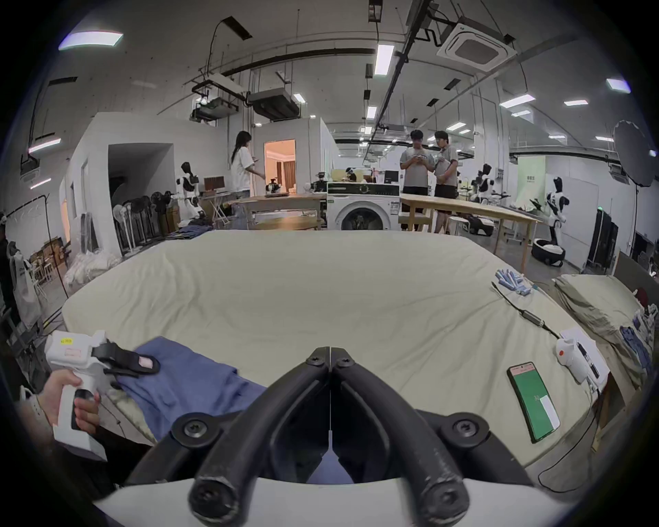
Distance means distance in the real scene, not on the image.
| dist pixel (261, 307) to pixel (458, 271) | 65 centimeters |
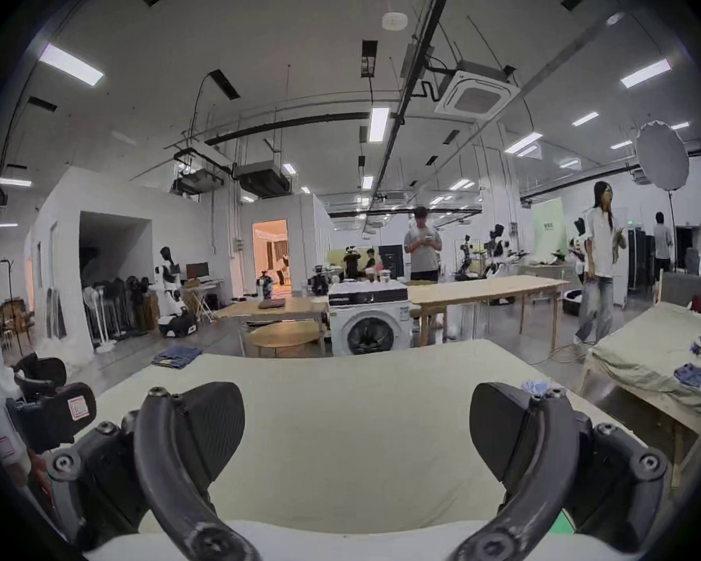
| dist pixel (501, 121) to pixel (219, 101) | 809 centimeters |
